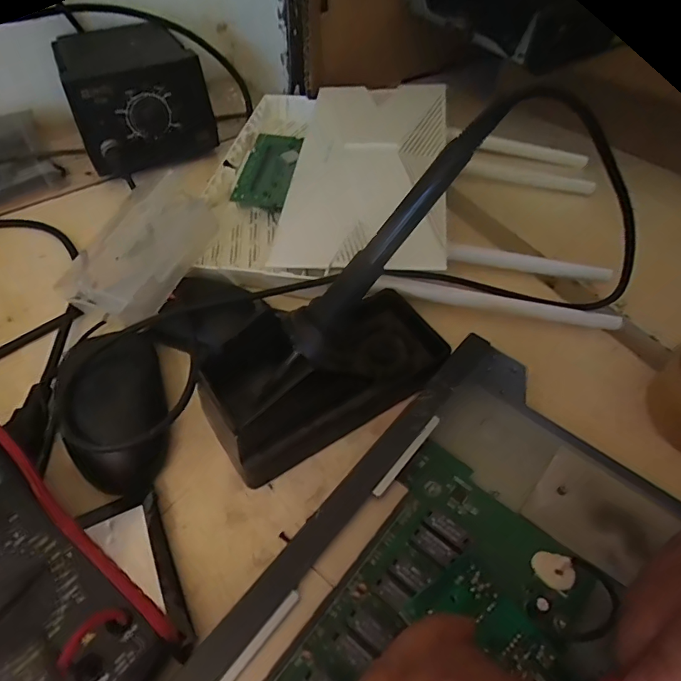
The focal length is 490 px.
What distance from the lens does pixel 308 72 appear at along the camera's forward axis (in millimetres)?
464

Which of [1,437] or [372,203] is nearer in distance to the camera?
[1,437]

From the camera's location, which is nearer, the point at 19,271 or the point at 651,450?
the point at 651,450

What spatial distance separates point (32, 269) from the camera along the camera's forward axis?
0.386 metres

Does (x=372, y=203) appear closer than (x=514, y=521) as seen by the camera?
No

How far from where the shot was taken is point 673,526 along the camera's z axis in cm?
26.5

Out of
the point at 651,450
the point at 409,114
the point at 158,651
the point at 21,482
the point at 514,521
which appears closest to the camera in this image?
the point at 158,651

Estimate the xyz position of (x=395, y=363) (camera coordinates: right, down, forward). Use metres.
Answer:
(0.038, 0.016, 0.336)

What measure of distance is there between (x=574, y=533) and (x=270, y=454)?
172 millimetres

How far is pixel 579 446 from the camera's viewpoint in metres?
0.299

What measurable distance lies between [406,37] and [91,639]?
1.797 feet

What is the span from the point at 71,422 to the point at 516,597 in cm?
25.2

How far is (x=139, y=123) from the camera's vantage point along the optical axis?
0.419 metres

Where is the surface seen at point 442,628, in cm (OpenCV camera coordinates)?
(3.9, 11.0, 18.9)

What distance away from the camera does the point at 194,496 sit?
11.04 inches

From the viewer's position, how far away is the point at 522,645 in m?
0.214

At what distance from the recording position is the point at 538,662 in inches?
8.31

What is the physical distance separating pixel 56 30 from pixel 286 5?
21.5 centimetres

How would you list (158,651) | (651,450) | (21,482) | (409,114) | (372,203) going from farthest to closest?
(409,114) → (372,203) → (651,450) → (21,482) → (158,651)

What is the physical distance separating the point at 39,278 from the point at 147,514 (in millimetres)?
222

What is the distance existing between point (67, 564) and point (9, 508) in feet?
0.140

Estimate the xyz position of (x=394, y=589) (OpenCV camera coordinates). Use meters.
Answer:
(0.026, 0.121, 0.239)

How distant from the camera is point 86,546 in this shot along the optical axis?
9.14 inches
